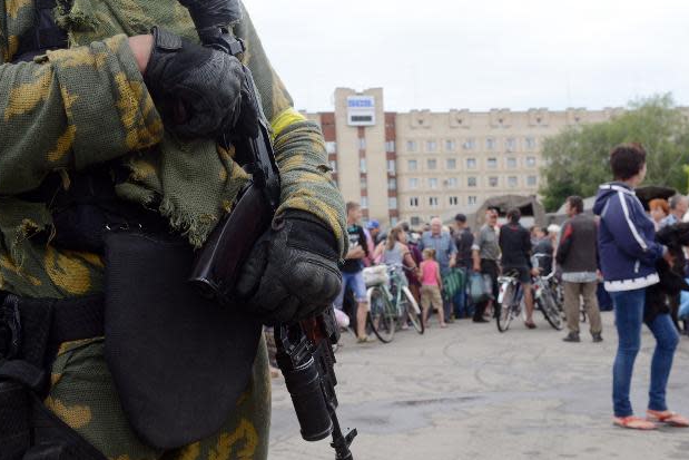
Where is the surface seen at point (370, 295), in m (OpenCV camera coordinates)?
(0.37, 0.96, 11.63)

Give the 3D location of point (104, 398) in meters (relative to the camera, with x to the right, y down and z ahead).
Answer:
(-0.41, 0.29, 1.37)

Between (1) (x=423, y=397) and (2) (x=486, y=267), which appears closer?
(1) (x=423, y=397)

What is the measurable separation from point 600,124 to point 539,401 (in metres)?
59.1

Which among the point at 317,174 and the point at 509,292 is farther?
the point at 509,292

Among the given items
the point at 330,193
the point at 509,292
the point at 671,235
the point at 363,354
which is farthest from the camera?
the point at 509,292

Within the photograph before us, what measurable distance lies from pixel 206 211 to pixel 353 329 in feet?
37.3

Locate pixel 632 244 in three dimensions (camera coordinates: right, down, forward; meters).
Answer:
(1.94, 0.10, 5.36)

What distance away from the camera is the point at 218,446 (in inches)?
60.7

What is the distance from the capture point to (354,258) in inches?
417

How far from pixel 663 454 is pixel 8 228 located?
4.34 meters

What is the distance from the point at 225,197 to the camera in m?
1.46

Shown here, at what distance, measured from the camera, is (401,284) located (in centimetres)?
1209

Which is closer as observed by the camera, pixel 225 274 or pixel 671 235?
pixel 225 274

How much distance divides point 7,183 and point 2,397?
0.34 meters

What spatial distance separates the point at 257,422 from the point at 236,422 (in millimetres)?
51

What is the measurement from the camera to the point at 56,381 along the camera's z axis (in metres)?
1.34

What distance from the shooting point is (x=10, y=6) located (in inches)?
54.8

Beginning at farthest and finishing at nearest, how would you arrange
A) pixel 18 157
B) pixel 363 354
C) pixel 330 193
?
pixel 363 354
pixel 330 193
pixel 18 157

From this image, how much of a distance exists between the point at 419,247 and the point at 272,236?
13573 mm

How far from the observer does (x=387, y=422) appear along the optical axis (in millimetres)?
5707

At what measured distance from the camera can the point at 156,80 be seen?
1317mm

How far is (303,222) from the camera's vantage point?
142 centimetres
